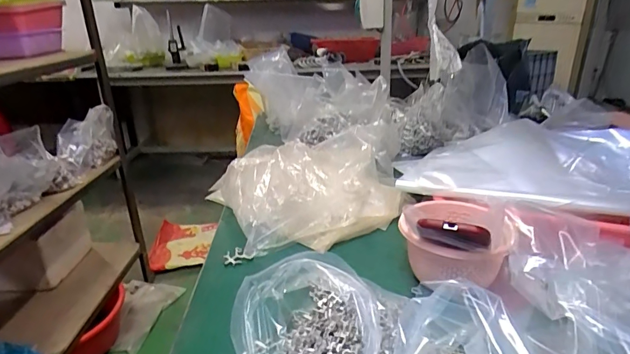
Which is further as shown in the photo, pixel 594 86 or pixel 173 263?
pixel 594 86

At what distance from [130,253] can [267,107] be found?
0.86m

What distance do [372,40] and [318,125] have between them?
112.2 centimetres

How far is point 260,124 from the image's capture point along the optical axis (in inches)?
51.27

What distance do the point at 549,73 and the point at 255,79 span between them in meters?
1.33

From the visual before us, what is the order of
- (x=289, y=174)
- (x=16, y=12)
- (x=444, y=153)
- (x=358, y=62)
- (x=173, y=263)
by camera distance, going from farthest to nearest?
(x=358, y=62)
(x=173, y=263)
(x=16, y=12)
(x=444, y=153)
(x=289, y=174)

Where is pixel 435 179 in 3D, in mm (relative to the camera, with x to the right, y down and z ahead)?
(185, 4, 634)

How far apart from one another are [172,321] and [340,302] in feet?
4.04

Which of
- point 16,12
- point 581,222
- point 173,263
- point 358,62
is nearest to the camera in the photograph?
point 581,222

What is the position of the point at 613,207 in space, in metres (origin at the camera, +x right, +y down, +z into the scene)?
(0.393, 0.040, 0.543)

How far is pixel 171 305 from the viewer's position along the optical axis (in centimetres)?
162.3

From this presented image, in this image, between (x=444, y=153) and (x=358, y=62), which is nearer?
(x=444, y=153)

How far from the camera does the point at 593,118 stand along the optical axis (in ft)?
2.65

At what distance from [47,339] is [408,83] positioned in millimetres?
1777

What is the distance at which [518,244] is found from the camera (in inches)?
20.18

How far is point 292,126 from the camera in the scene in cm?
121.5

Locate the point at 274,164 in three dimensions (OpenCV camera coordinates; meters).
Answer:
(-0.075, -0.023, 0.757)

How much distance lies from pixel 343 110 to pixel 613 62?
1.86 metres

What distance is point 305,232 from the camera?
0.68m

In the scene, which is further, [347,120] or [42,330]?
[42,330]

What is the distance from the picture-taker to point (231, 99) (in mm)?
2753

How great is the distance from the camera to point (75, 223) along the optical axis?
1554 mm

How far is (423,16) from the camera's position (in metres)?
1.71
